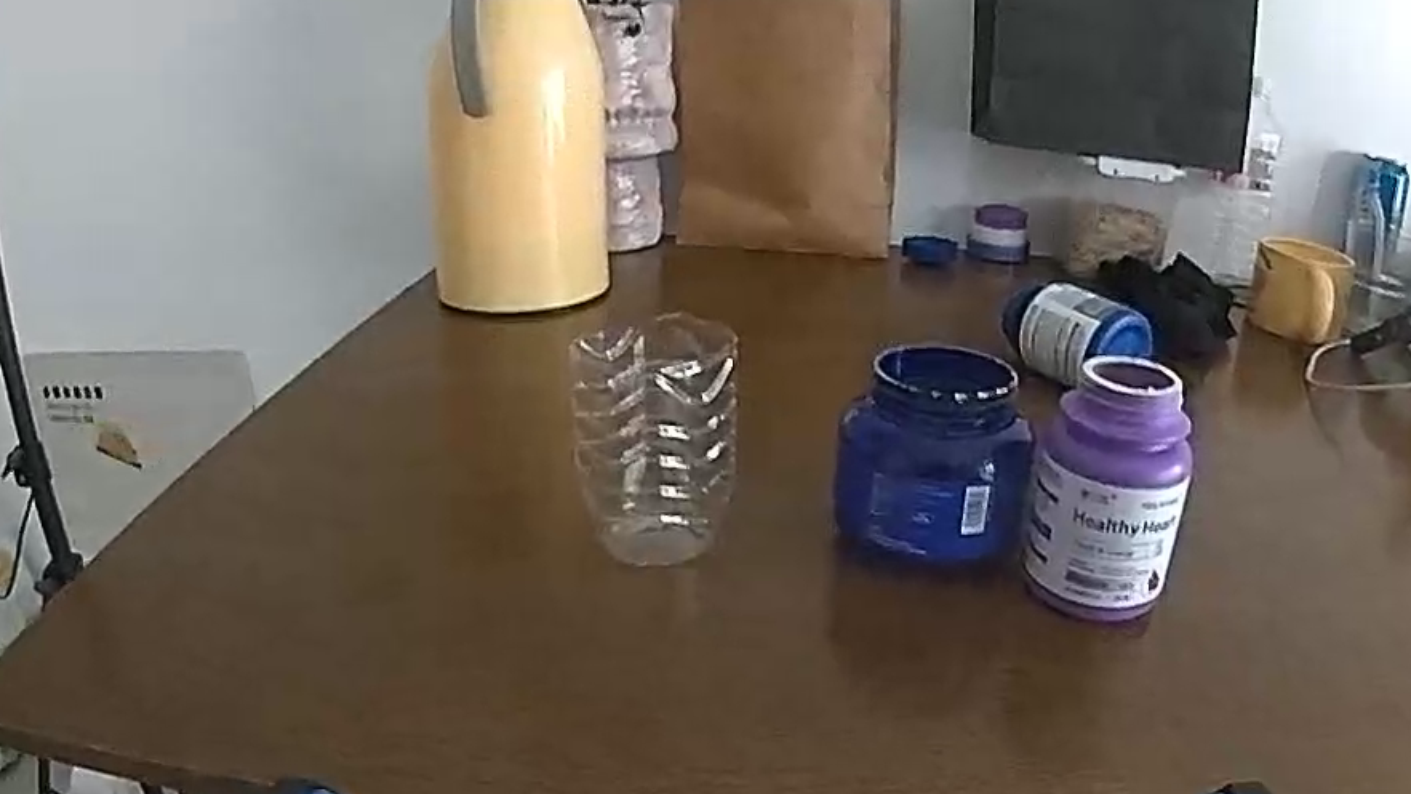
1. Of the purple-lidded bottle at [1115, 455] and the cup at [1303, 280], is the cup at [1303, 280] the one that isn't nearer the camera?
yes
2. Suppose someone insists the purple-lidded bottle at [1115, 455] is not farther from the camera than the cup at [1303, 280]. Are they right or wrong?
right
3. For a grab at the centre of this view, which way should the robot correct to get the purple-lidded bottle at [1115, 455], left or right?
right
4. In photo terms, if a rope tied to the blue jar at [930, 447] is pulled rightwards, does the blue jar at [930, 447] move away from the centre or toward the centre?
away from the centre
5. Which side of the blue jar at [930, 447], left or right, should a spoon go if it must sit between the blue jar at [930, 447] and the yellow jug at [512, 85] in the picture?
left
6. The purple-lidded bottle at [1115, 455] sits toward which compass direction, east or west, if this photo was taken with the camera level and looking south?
west
